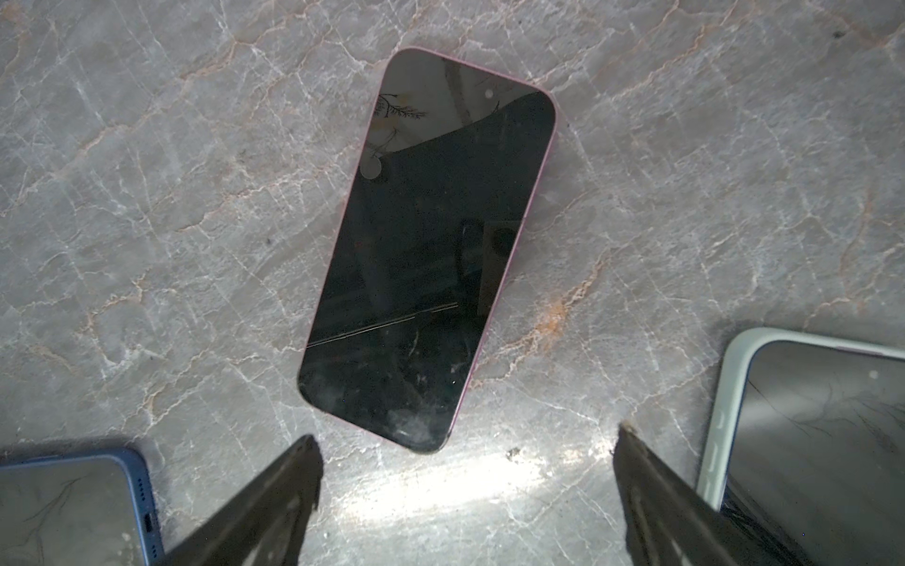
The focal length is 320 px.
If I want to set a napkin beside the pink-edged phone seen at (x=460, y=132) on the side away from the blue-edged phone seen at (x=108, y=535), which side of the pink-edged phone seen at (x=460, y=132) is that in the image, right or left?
right
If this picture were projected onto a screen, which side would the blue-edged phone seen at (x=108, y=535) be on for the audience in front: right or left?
left
